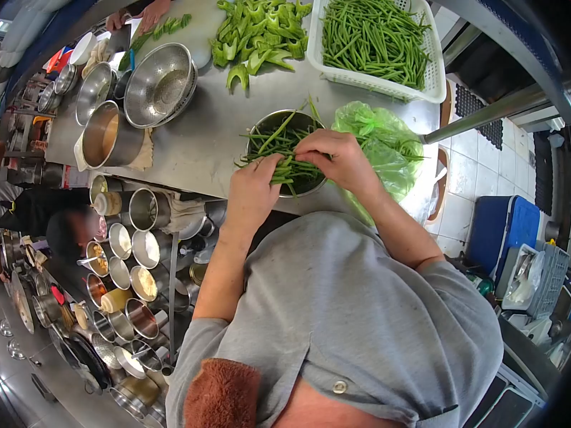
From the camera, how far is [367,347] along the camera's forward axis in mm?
153

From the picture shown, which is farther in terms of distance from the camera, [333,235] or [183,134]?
[183,134]

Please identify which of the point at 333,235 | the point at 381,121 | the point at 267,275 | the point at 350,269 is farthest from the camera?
the point at 381,121

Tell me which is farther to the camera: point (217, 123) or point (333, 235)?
point (217, 123)

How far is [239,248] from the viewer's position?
325 millimetres

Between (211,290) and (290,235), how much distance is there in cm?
16.3

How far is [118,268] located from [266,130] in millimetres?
666

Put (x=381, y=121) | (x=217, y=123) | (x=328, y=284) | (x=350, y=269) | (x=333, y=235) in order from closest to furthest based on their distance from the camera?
(x=328, y=284)
(x=350, y=269)
(x=333, y=235)
(x=381, y=121)
(x=217, y=123)

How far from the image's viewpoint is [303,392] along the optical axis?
13.8 cm

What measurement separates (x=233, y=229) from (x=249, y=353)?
18.1 centimetres

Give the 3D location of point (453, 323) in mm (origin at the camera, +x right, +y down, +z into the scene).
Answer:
(159, 99, 138)

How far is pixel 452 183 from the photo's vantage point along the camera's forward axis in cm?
119.4

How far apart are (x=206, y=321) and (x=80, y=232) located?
0.719 meters

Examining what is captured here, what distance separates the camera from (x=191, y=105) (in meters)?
0.481

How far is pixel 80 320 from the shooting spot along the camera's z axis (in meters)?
0.616

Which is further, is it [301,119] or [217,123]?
[217,123]

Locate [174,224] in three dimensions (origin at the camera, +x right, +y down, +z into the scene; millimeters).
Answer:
(-311, 29, 562)

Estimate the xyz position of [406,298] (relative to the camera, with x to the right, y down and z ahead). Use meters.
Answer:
(0.128, 0.086, 0.190)

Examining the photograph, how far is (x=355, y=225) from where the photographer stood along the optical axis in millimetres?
407

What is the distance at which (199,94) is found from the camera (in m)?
0.476

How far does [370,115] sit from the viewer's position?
16.00 inches

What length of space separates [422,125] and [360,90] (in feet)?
0.558

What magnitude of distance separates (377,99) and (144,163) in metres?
0.631
